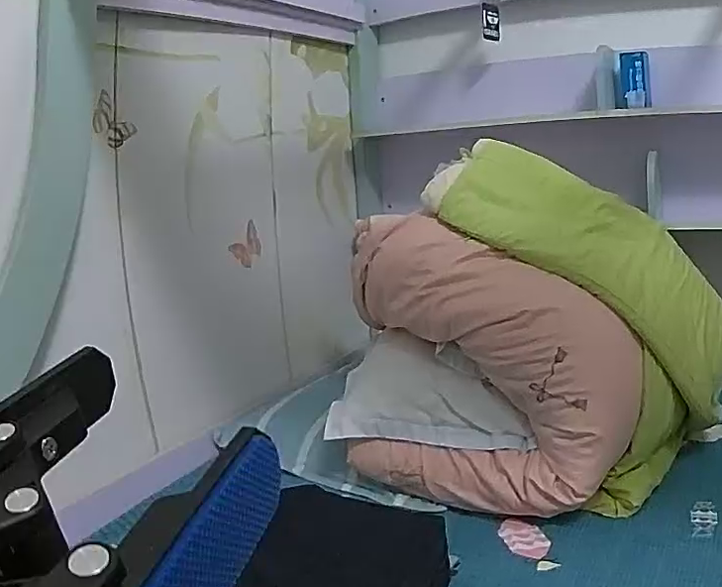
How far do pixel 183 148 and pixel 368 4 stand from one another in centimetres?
71.5

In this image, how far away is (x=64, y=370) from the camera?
142 millimetres

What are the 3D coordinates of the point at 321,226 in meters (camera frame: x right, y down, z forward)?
(-0.098, -0.159, 1.474)

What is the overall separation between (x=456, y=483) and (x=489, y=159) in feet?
1.81

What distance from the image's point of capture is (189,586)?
0.09 metres

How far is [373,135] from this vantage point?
59.46 inches

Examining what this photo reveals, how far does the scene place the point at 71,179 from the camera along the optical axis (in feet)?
2.92

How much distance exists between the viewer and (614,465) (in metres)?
0.83

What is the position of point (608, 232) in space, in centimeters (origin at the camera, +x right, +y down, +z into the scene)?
(41.6, -10.3, 97.3)

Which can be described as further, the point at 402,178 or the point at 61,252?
the point at 402,178

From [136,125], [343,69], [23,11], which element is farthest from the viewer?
[343,69]

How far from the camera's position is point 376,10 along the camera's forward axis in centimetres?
150.3

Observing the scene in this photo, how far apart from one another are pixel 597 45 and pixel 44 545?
1429 millimetres

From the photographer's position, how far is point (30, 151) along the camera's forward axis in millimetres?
842

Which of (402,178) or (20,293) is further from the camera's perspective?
(402,178)

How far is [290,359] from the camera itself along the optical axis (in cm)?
139.4

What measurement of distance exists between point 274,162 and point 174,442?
629mm

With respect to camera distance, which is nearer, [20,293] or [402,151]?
[20,293]

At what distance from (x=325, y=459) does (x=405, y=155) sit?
813 millimetres

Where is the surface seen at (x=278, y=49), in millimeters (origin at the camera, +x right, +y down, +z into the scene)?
(-208, -543, 1311)

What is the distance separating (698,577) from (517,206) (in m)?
0.65

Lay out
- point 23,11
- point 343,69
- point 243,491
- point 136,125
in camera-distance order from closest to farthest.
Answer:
point 243,491 → point 23,11 → point 136,125 → point 343,69

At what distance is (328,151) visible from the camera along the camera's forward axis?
4.888ft
